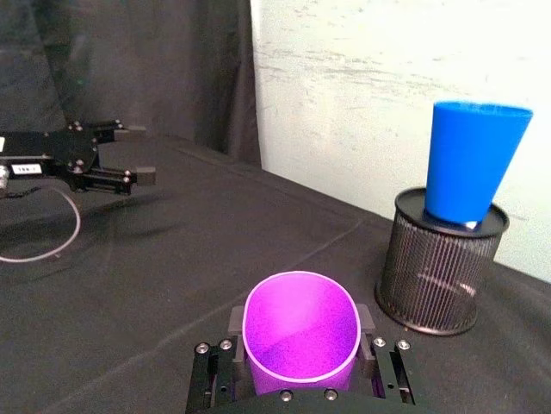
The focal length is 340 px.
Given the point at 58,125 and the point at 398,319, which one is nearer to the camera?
the point at 398,319

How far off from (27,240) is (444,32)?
70.3 cm

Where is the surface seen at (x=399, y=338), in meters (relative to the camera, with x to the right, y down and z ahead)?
(0.102, 0.107, 0.274)

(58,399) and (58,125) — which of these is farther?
(58,125)

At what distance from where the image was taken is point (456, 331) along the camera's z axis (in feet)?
0.90

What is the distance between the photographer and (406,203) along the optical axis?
0.28 meters

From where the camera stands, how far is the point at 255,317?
162mm

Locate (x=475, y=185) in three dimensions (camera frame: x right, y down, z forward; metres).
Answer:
(0.140, -0.016, 0.235)

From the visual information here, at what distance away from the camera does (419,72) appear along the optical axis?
0.64 m

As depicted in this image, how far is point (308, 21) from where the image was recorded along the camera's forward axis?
2.606 feet

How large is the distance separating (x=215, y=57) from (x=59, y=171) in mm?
654

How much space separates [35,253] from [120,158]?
0.34 m

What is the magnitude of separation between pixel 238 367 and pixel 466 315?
0.22m

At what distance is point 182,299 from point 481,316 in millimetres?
268

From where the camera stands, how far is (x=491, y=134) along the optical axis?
21.6cm

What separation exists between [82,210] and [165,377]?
1.039 ft

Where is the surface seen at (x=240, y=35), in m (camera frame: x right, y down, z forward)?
(-0.091, -0.456, 0.896)

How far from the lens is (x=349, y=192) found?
0.85 metres

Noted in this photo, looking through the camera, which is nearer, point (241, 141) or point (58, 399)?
point (58, 399)

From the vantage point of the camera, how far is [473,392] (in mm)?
231

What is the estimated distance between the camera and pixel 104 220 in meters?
0.44

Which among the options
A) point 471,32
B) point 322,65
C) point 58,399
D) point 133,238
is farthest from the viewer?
point 322,65

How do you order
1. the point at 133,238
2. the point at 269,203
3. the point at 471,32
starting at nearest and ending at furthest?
the point at 133,238, the point at 269,203, the point at 471,32
